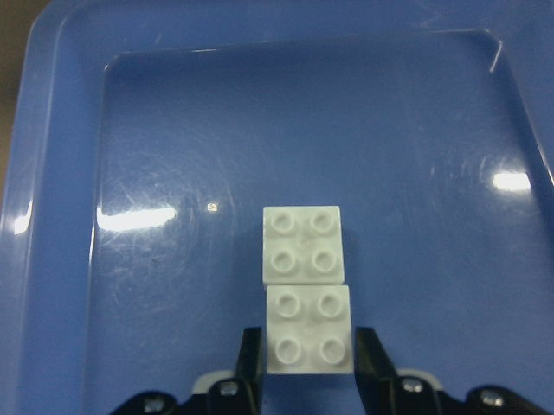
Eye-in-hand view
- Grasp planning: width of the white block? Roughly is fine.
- The white block: about 3 centimeters.
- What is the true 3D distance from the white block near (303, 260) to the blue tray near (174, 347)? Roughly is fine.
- Estimated: 7 centimeters.
